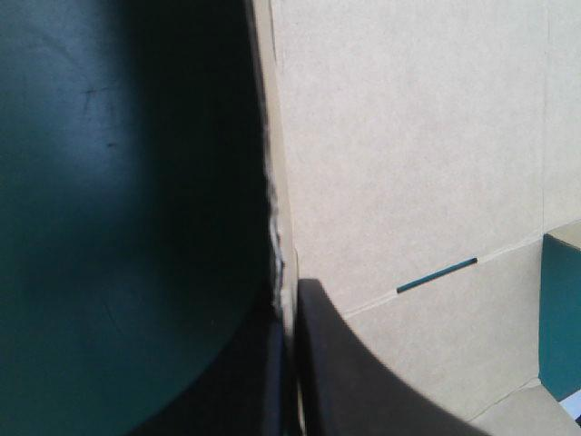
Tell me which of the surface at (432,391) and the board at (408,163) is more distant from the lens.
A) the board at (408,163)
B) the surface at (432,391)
B) the surface at (432,391)
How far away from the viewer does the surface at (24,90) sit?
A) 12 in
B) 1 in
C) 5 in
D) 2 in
C) 5 in
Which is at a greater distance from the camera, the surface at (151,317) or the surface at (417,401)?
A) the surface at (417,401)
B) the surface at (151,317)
B) the surface at (151,317)
